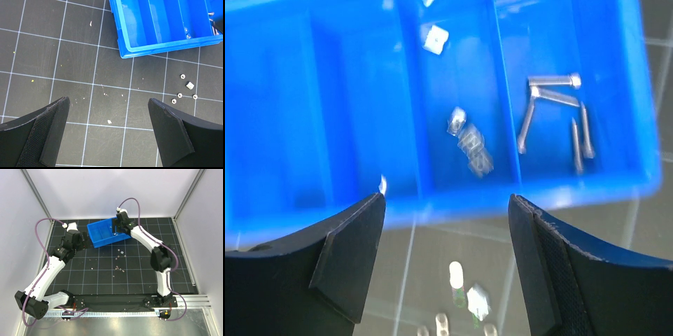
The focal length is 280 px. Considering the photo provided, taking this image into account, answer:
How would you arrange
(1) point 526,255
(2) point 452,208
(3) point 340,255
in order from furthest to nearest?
(2) point 452,208, (1) point 526,255, (3) point 340,255

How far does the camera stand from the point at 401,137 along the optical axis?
0.946 ft

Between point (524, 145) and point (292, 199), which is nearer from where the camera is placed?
point (524, 145)

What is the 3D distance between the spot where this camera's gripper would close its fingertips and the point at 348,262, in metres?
0.062

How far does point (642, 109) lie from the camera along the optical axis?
0.609 ft

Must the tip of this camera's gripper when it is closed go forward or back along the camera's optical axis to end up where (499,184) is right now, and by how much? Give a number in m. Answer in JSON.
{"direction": "forward", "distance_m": 0.125}

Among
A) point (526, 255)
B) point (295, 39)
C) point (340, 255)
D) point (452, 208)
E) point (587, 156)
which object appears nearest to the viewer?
point (340, 255)

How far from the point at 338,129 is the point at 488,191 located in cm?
16.4

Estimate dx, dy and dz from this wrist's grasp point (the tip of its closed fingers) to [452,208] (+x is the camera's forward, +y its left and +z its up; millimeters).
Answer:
(50, -4, -12)

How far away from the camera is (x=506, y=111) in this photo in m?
0.242

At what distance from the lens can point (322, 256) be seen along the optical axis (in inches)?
3.15

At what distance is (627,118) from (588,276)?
0.579 feet

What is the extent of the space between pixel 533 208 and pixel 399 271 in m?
0.224

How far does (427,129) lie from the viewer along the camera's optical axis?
28.4 centimetres

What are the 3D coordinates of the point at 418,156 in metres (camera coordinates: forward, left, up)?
(0.242, 0.027, 0.010)

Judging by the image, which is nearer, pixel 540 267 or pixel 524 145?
pixel 540 267

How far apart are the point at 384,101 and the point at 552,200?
0.195 metres

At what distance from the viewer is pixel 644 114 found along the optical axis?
0.186m

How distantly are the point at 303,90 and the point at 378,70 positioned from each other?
0.288ft

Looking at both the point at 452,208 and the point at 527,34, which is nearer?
the point at 452,208

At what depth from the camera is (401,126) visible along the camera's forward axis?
11.36 inches

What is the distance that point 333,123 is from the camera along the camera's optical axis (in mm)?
262

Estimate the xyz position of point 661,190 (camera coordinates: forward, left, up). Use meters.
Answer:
(0.263, -0.205, -0.022)

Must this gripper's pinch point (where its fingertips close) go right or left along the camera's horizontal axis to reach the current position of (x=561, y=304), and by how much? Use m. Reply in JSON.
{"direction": "right", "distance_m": 0.035}

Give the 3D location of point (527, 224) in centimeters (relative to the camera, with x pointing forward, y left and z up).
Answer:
(11.4, -3.2, -2.4)

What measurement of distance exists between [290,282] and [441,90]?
24.3 cm

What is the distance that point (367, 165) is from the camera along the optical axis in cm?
29.3
